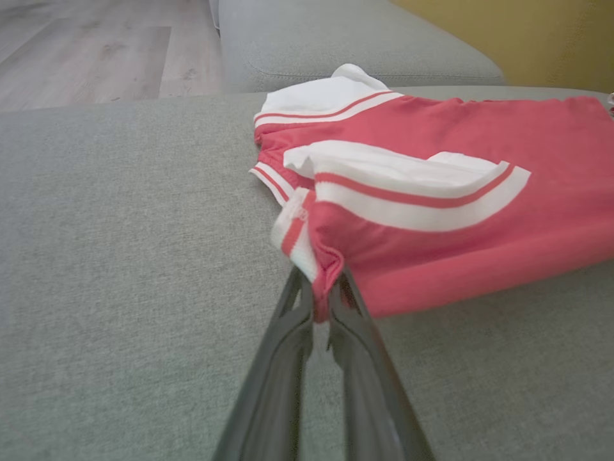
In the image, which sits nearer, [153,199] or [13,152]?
[153,199]

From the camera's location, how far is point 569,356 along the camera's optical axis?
0.148 meters

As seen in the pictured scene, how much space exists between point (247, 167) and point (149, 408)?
0.164 metres

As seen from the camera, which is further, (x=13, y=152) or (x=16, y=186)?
(x=13, y=152)

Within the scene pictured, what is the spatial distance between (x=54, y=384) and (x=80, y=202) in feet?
0.392

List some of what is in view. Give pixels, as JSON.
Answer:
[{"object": "white sleeve hem", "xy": [307, 247]}]

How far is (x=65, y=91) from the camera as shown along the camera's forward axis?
1208mm

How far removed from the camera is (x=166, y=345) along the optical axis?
0.463 ft

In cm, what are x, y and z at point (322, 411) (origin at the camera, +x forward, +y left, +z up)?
(12.7, -0.6, -7.6)

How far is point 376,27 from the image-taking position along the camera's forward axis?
0.661 metres

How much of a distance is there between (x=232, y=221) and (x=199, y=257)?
31mm

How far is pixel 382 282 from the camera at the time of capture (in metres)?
0.117

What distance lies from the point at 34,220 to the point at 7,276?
0.140 feet

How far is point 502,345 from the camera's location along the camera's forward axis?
5.90 inches

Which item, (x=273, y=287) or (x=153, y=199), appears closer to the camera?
(x=273, y=287)

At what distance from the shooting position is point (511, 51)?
678mm

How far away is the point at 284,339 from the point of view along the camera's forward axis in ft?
0.234

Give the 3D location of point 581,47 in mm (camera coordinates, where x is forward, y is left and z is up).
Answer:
(572, -534, 357)
